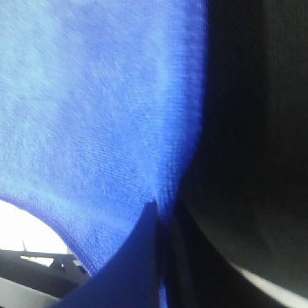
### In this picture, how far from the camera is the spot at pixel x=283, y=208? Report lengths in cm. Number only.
13.3

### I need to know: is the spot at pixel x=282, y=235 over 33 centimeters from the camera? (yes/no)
no

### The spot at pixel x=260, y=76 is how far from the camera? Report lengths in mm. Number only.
116

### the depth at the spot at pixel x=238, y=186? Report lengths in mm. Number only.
141

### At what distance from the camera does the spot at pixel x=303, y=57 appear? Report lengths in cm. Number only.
10.6

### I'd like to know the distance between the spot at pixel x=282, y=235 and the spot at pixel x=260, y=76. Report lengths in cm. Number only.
6.9

